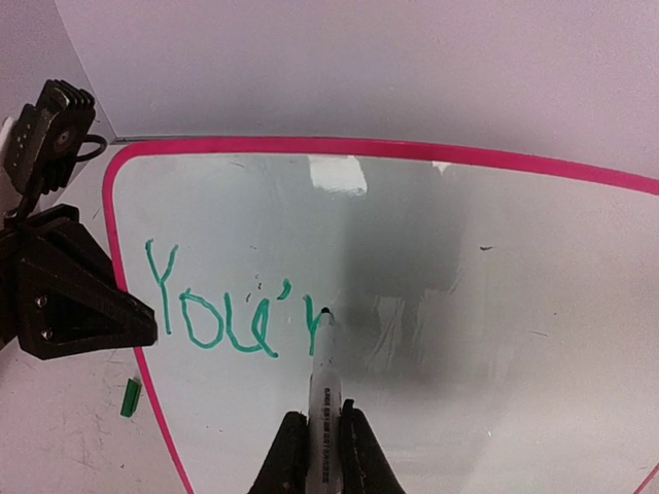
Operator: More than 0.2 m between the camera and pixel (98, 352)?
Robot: yes
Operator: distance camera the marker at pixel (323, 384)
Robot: 0.10 m
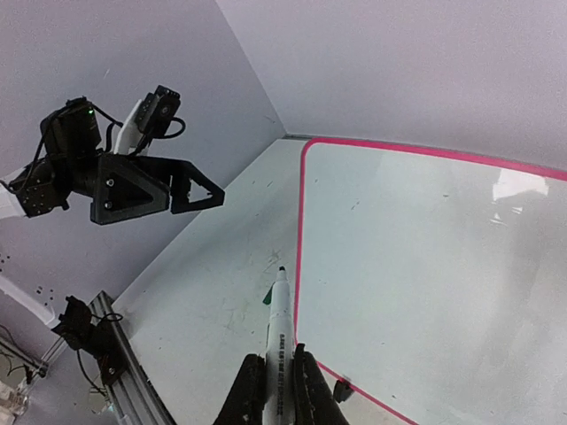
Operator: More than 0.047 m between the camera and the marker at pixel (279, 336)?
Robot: yes
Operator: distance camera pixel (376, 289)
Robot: 0.27 m
